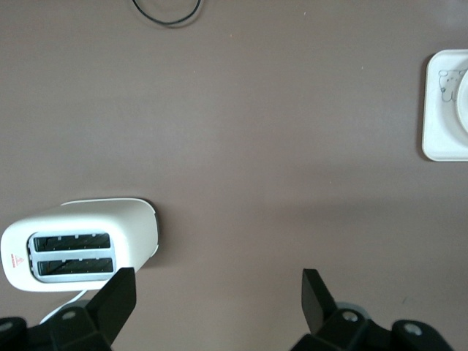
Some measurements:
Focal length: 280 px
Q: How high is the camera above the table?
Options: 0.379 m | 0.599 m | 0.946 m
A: 0.599 m
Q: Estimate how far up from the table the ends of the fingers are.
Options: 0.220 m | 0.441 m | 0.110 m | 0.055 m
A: 0.441 m
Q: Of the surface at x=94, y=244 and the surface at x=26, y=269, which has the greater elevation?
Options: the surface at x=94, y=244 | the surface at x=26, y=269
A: the surface at x=26, y=269
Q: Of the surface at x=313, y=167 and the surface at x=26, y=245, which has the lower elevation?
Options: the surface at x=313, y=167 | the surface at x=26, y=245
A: the surface at x=313, y=167
